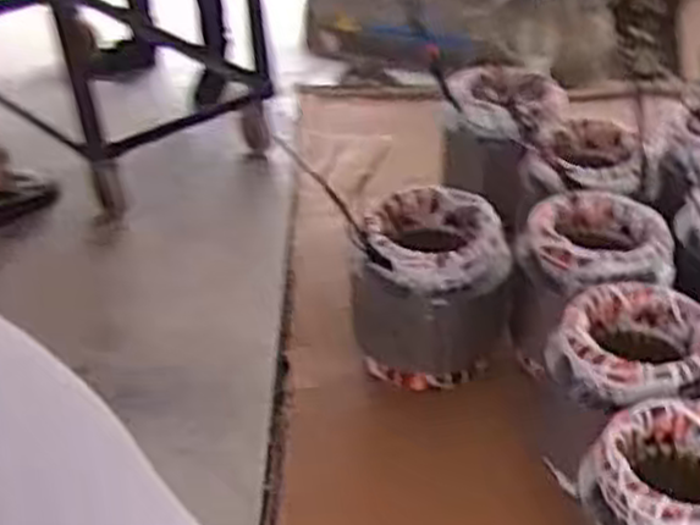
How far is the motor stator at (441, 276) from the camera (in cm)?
97.7
